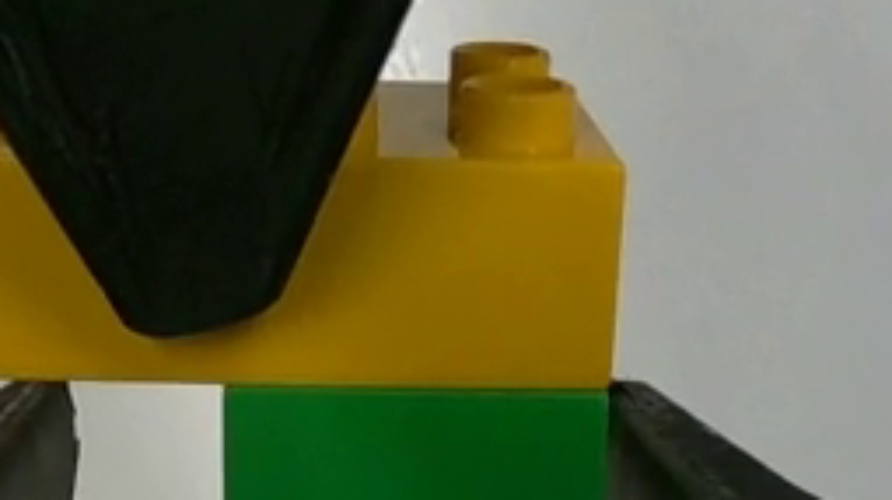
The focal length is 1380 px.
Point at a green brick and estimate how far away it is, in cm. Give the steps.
Position in the image: (362, 491)
Opposite edges: (227, 487), (605, 494)
Span in pixels = sqrt((605 - 227)^2 + (494 - 487)^2) = 378 px
Physical span: about 3.1 cm
Distance from the camera = focal length * physical span / span in pixels = 1380 * 3.1 / 378 = 11.3 cm
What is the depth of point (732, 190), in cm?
37.0
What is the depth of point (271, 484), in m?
0.11
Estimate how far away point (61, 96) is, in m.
0.09
